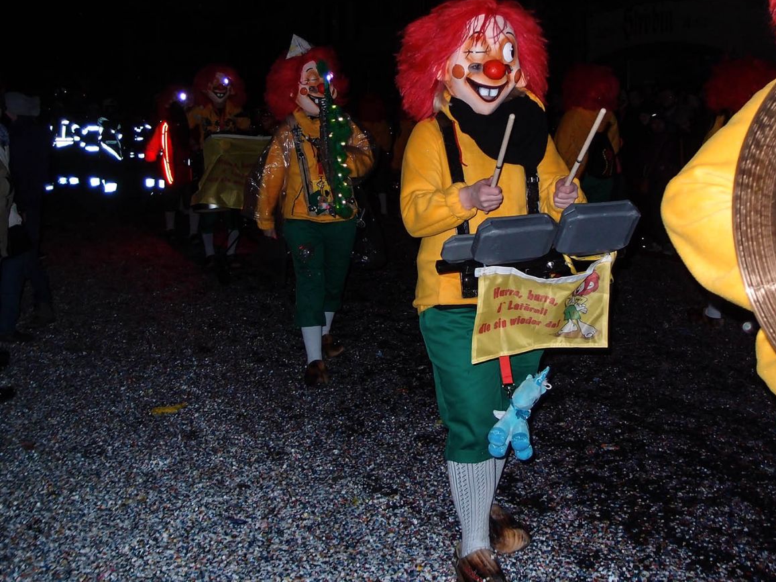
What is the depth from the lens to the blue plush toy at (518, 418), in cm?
246.1
